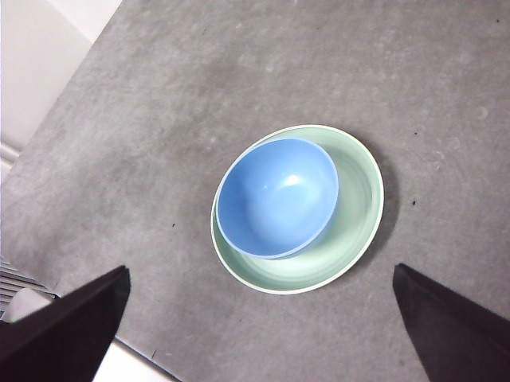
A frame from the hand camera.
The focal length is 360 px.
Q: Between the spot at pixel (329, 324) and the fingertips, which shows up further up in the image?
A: The fingertips are further up in the image.
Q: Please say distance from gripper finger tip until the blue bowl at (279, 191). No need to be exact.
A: Looks like 303 mm.
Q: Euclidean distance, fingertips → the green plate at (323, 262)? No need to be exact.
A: About 257 mm.
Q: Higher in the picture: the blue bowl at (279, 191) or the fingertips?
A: In the picture, the blue bowl at (279, 191) appears higher than the fingertips.
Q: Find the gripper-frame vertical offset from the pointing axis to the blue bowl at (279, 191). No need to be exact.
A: The TCP, moving up or down in the gripper's frame to center on the blue bowl at (279, 191), needs to go 83 mm down.
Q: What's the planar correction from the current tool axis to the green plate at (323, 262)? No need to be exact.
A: The gripper should go 63 mm right and 131 mm down.
